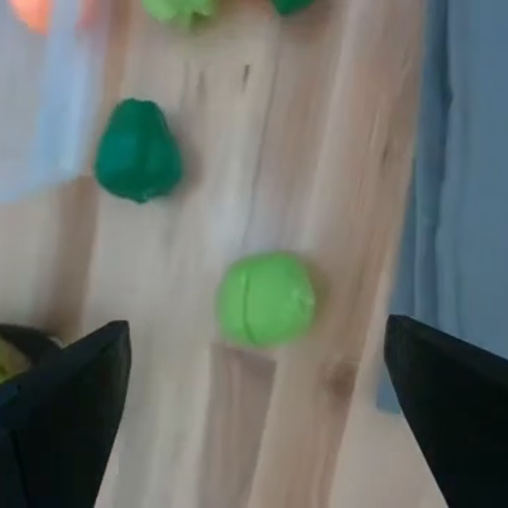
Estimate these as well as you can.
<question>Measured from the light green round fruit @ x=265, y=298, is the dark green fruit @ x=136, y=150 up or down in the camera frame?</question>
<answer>Up</answer>
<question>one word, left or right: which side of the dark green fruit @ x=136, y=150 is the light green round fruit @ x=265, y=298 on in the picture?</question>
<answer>Right</answer>
